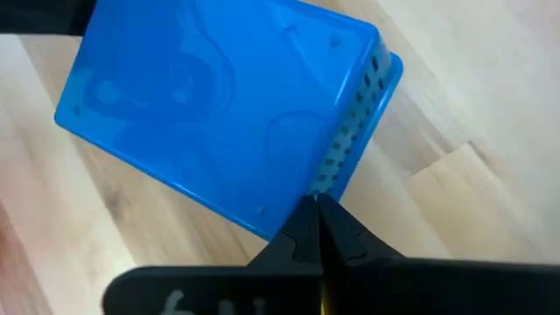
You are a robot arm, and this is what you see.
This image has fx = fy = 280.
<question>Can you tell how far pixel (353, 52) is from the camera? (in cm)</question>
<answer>9.6cm</answer>
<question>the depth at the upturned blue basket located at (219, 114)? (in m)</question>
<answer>0.110m</answer>
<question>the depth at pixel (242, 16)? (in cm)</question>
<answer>10.5cm</answer>
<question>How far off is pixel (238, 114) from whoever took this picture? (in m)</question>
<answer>0.107m</answer>
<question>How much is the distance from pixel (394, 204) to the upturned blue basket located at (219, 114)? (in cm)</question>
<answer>10.0cm</answer>
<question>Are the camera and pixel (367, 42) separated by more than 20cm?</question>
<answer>no</answer>
